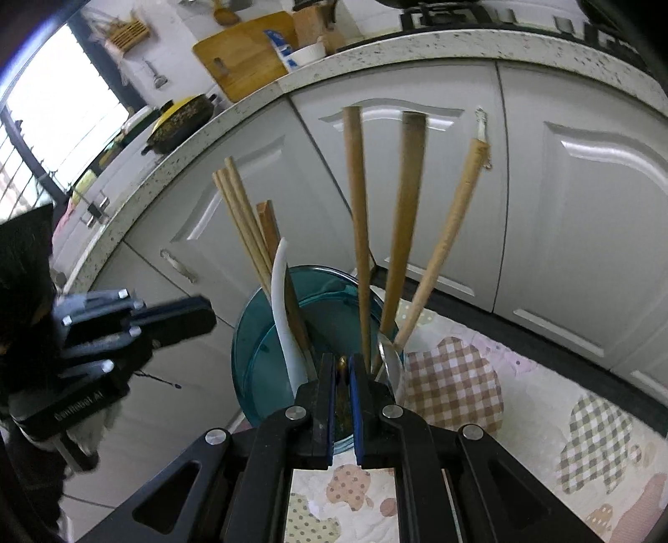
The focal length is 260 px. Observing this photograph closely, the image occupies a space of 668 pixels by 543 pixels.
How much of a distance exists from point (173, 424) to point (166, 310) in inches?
24.89

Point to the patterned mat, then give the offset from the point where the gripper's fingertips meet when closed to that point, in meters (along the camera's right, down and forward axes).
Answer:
(459, 384), offset (0.117, 0.049, 0.089)

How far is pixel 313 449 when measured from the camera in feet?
0.218

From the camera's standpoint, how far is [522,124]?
224 millimetres

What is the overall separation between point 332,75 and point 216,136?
24.0cm

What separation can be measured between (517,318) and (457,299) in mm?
217

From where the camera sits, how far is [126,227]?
32.9 centimetres

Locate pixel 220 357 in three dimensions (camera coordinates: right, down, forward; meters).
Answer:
(-0.301, 0.157, 0.606)

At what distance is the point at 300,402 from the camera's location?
3.48 inches

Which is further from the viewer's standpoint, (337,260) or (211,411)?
(337,260)

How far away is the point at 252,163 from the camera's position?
48.0 centimetres

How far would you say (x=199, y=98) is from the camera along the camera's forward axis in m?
0.530

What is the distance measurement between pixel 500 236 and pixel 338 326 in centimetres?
42.6

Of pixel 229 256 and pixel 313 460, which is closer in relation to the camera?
pixel 313 460

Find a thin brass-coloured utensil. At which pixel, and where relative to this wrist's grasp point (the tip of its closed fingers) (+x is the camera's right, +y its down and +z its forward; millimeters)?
(342,368), offset (2, -2, -10)

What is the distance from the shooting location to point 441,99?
27.8cm

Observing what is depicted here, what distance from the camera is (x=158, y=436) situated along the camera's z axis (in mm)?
499

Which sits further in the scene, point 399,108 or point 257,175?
point 257,175

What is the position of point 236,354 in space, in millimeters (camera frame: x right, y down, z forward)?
(-74, 43, 176)
